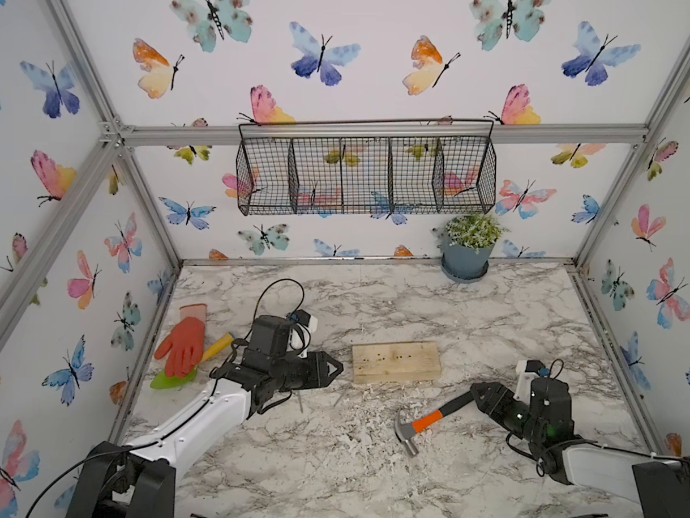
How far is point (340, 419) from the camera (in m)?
0.93
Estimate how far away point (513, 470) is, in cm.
86.5
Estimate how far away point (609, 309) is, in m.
1.15
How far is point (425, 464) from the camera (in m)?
0.87
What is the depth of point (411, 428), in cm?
90.6
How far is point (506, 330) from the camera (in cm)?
108.9
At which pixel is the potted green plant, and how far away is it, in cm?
(471, 239), 109.1 cm
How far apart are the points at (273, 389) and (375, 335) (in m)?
0.44
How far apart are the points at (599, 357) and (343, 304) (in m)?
0.65
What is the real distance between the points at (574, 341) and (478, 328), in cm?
23.6
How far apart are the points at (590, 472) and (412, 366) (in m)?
0.43
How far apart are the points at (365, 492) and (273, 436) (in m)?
0.23
